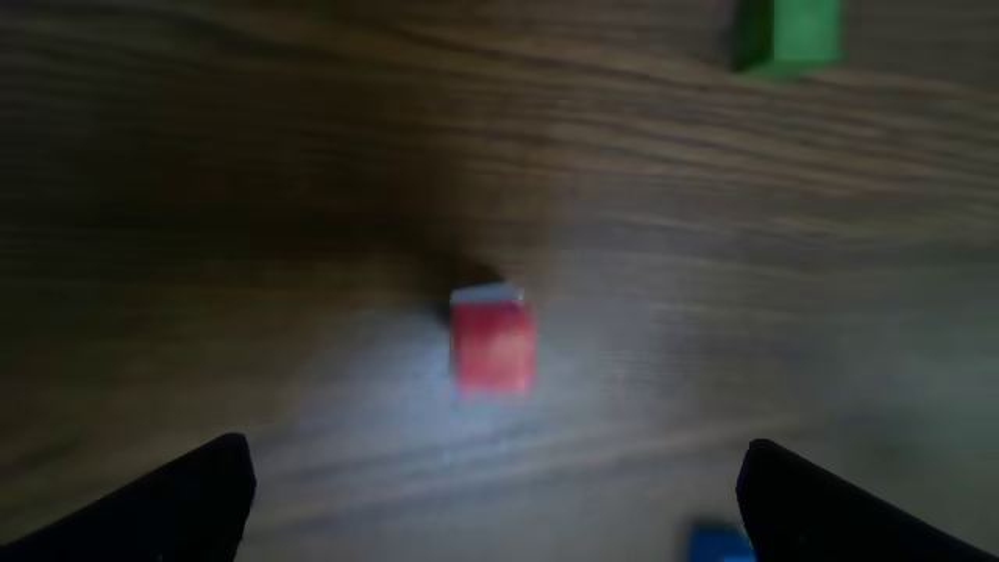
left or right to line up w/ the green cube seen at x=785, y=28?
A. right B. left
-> A
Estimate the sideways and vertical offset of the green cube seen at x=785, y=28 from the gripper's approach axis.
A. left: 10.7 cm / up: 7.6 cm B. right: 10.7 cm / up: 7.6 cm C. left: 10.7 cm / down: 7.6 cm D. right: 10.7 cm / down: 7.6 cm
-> B
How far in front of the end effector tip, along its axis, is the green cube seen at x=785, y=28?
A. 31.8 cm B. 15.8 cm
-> B
